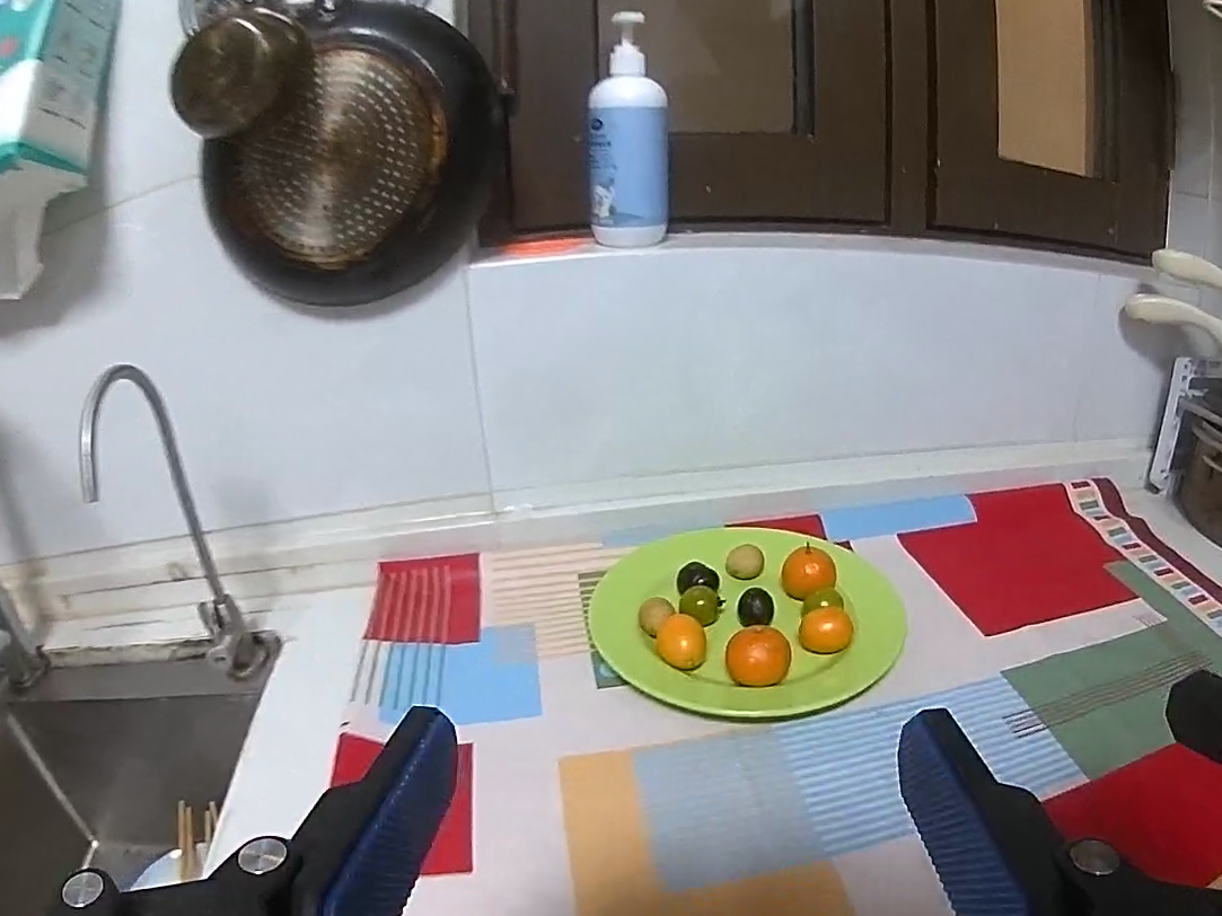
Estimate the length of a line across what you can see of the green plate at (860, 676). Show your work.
Physical size ≈ 21.7 cm
Edges: (588, 623), (906, 623)
Size in the image = 906 - 588 = 318 px
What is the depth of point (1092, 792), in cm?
32.9
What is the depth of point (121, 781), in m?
0.353
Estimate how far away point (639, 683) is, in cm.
40.8
